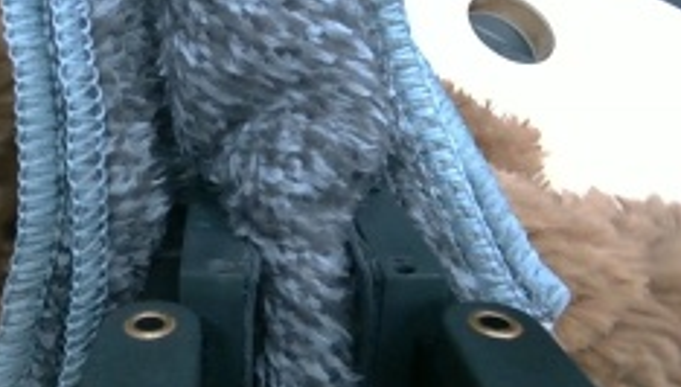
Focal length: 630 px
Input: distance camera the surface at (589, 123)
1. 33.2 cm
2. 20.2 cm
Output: 1. 33.2 cm
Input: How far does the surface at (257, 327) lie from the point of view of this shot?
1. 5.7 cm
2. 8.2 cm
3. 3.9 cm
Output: 2. 8.2 cm
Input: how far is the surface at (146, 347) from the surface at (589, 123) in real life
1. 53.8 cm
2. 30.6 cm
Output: 2. 30.6 cm
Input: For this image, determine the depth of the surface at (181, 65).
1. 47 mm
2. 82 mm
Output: 2. 82 mm
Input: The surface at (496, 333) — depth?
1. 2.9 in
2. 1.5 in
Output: 1. 2.9 in
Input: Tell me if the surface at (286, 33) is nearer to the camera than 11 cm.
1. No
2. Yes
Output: 2. Yes
